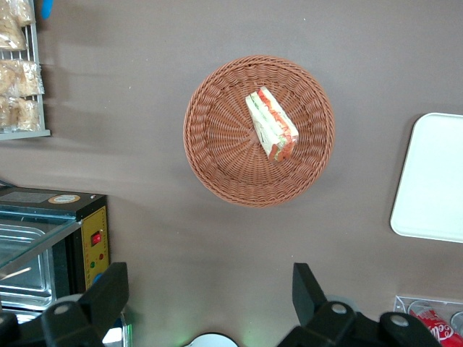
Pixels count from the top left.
Prompt: For a two-finger grasp, how wide is the basket at column 217, row 155?
Response: 294 mm

Prompt: which of the sandwich at column 273, row 134 and the basket at column 217, row 155 does the camera see from farther away
Response: the basket

